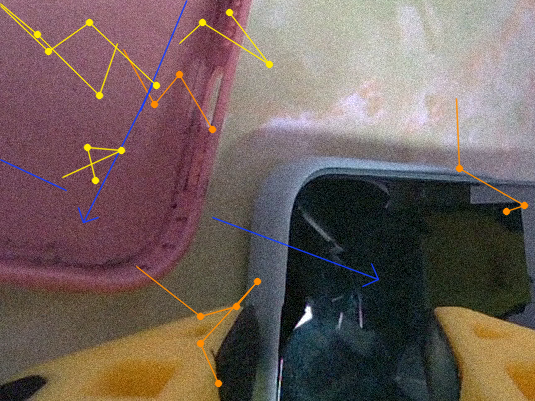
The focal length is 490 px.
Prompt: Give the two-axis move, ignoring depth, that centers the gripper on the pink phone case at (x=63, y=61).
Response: Left 45 mm; up 46 mm.

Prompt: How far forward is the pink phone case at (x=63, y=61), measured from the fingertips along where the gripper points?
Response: Approx. 6 mm.

